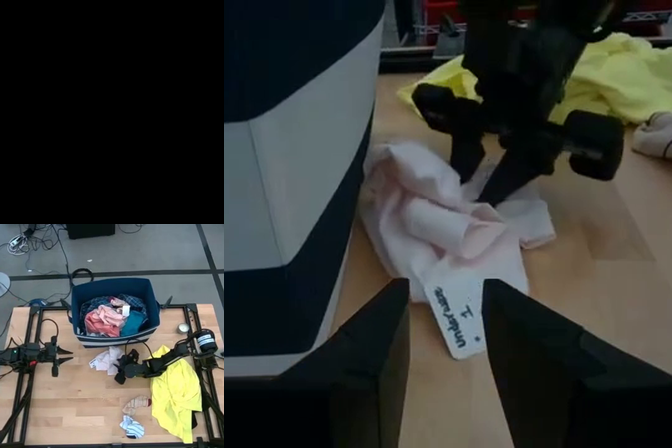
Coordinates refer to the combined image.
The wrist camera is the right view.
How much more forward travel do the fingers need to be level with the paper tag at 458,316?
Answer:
Approximately 0.124 m
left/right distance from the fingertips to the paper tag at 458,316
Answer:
0.019 m right
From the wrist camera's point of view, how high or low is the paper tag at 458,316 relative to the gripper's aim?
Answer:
0.084 m down
